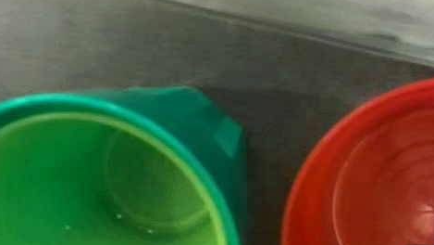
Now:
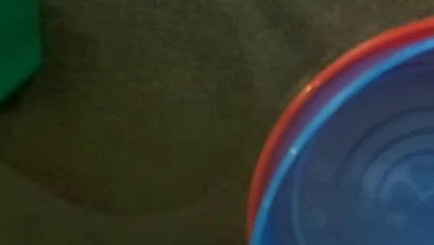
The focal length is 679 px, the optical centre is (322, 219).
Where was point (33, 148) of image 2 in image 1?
out of view
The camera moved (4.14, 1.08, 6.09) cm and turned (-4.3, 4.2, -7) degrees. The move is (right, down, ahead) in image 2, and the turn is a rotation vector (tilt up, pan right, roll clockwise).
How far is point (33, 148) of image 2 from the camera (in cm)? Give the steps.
Same point in image 1: out of view, so can't triangulate
Depth ≈ 23.1 cm
